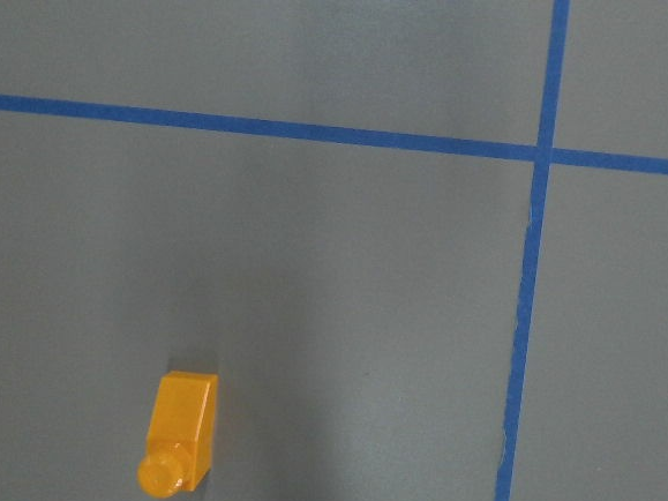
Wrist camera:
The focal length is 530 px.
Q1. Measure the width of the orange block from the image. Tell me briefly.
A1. Approximately 4.2 cm.

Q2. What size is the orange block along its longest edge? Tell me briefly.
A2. Roughly 7.5 cm at its longest.

